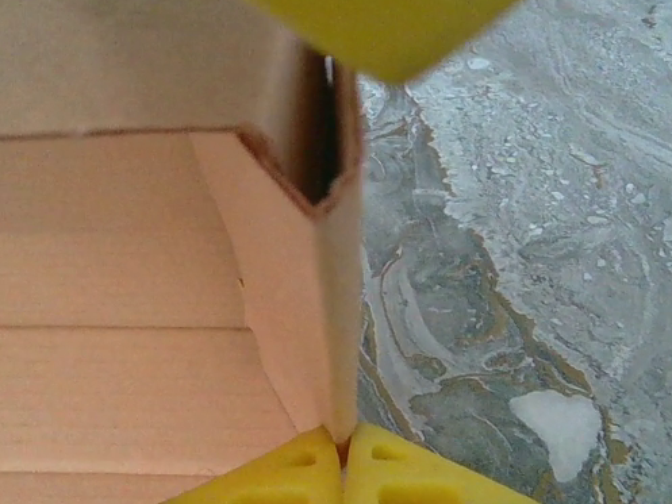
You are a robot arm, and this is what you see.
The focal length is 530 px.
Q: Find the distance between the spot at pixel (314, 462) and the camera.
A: Roughly 7.9 centimeters.
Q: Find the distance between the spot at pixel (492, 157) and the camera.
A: Roughly 19.4 centimeters.
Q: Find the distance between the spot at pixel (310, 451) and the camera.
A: Roughly 8.2 centimeters.
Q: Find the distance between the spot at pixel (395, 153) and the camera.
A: Roughly 20.6 centimeters.
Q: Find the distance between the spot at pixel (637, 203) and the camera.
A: Roughly 16.5 centimeters.
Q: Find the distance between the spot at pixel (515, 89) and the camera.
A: Roughly 22.4 centimeters.
